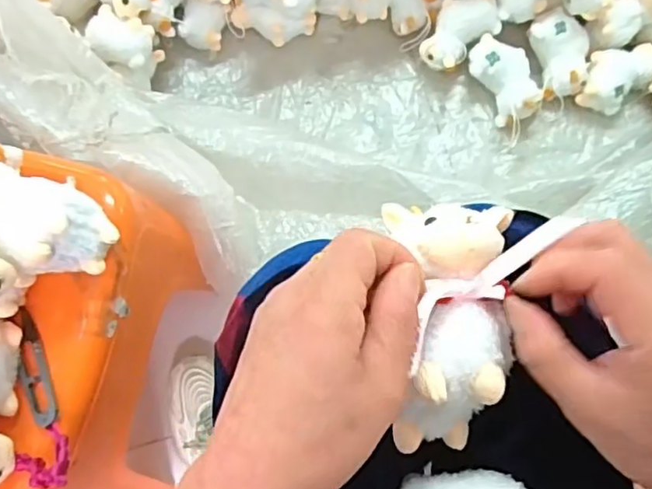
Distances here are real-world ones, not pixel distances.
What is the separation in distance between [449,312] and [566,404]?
67 millimetres

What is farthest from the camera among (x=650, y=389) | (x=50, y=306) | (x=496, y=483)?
(x=50, y=306)

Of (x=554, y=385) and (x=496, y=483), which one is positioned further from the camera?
(x=496, y=483)

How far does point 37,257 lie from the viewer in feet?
1.439

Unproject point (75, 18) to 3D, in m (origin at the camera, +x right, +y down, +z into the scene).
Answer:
(-0.339, -0.306, 0.825)

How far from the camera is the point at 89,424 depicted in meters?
0.499

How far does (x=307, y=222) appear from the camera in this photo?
0.731 metres

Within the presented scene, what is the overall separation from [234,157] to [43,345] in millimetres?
324

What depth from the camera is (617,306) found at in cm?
26.7

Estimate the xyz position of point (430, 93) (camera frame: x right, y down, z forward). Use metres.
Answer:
(0.153, -0.221, 0.900)

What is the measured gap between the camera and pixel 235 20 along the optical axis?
0.901 metres

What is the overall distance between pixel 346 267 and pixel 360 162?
43.0cm

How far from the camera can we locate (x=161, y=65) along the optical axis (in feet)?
2.959

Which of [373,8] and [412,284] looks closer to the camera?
[412,284]

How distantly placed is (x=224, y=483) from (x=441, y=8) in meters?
0.788

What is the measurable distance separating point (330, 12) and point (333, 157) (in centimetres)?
31.5

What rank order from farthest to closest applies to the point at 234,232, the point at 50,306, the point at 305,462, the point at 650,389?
the point at 234,232
the point at 50,306
the point at 650,389
the point at 305,462

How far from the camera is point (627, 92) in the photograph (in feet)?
2.840

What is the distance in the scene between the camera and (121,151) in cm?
63.0

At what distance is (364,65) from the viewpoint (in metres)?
0.917

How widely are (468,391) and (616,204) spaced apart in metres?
0.578

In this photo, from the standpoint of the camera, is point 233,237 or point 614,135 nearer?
point 233,237

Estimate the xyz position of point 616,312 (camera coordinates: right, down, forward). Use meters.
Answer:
(0.125, 0.029, 0.268)
